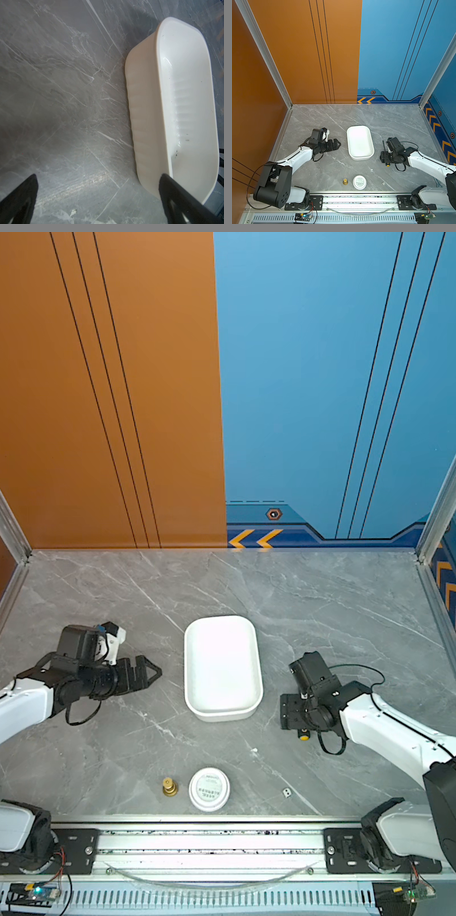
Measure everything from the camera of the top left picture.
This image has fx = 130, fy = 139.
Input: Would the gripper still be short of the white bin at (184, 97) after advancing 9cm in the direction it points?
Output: Yes.
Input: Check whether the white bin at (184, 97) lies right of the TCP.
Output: Yes.
